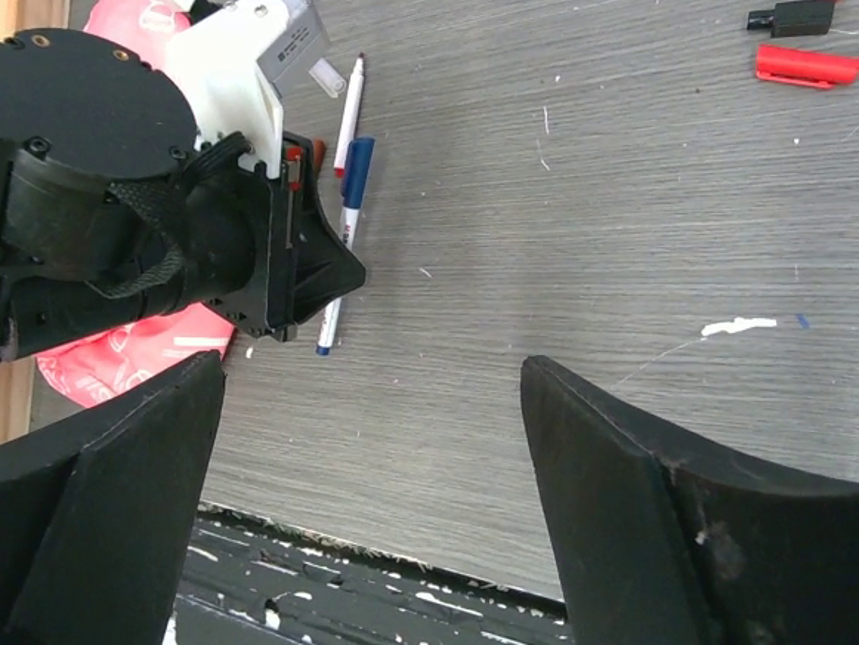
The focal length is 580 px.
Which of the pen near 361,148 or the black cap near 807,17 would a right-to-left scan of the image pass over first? the black cap
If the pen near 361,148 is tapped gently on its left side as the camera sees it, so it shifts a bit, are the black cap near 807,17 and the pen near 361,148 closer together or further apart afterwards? closer together
